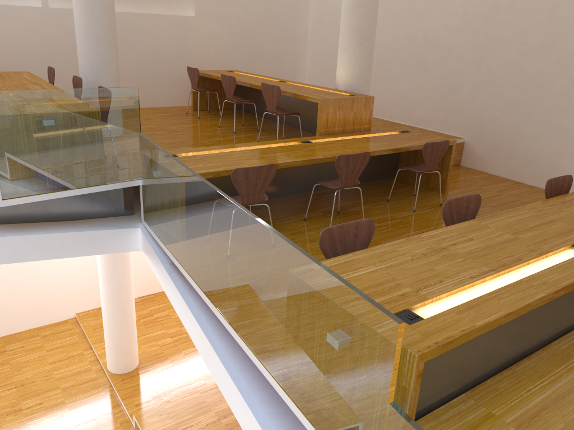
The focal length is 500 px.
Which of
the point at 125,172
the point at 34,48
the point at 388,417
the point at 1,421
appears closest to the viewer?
the point at 388,417

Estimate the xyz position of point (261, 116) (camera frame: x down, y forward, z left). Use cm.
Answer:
(-149, 747, 38)

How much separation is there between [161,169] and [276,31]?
583 centimetres

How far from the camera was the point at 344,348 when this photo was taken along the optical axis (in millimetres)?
1903

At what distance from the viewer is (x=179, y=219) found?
11.4 ft

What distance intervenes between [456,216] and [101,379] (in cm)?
564

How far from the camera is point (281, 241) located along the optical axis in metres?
2.22

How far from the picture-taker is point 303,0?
28.9ft

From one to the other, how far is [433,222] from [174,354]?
4.49 meters

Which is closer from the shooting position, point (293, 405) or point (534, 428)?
point (534, 428)

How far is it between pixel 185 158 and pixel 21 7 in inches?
164

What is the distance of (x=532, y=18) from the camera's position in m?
5.73

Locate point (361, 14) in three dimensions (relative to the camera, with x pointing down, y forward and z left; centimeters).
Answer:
(-228, 566, -85)

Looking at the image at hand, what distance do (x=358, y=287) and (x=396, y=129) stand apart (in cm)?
398

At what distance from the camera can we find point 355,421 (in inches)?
75.2

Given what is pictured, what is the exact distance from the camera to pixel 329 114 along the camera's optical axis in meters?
5.25

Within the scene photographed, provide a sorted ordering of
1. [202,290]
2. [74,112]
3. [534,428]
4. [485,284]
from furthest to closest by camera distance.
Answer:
[74,112] > [202,290] > [485,284] > [534,428]

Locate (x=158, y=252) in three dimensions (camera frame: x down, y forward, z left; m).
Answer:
(0.30, 4.04, 1.04)

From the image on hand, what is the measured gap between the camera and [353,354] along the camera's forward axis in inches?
73.0

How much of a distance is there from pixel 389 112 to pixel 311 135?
195cm

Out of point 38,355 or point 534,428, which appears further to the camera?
point 38,355

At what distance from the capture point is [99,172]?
158 inches

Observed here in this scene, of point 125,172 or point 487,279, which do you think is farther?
point 125,172
